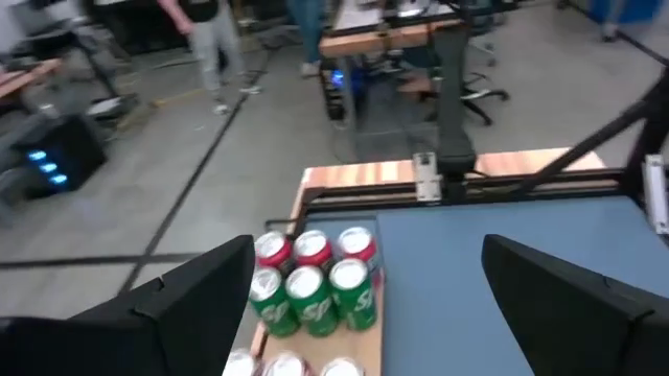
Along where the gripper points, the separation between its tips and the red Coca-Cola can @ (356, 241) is 15.6 inches.
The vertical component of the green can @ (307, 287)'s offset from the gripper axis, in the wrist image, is 9.8 inches down.
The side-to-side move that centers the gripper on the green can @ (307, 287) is 2.2 inches left.
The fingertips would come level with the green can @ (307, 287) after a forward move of 12.7 inches.
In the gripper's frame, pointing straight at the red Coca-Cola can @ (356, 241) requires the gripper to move down.
